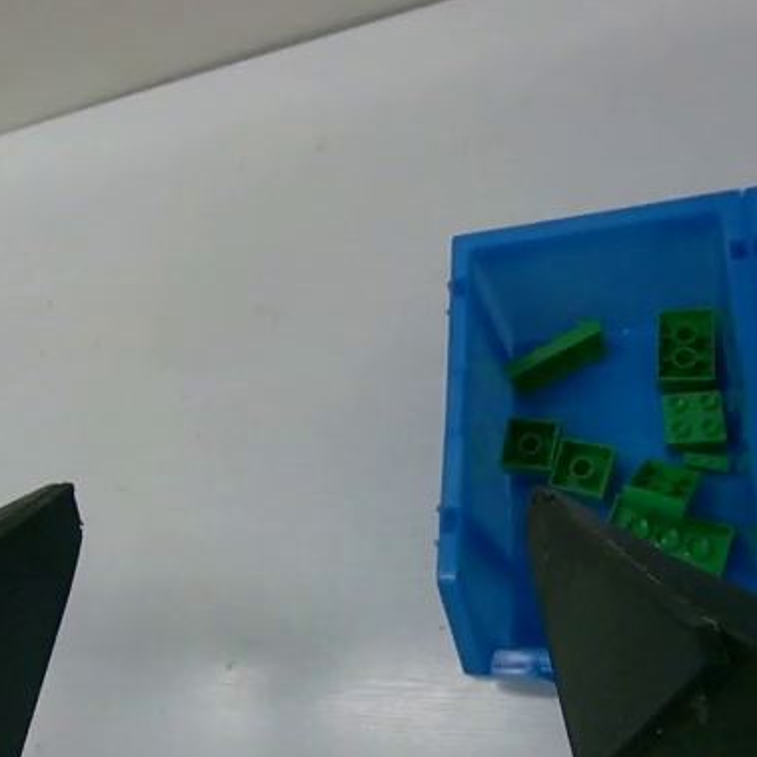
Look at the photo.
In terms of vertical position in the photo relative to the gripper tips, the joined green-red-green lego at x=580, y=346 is further up.
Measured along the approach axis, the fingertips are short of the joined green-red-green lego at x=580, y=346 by 26.1 centimetres.
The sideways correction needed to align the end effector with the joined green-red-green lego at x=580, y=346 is 15.9 centimetres right.
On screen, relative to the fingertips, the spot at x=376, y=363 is higher.
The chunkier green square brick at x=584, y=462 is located 35.2 centimetres from the end effector's fingertips.
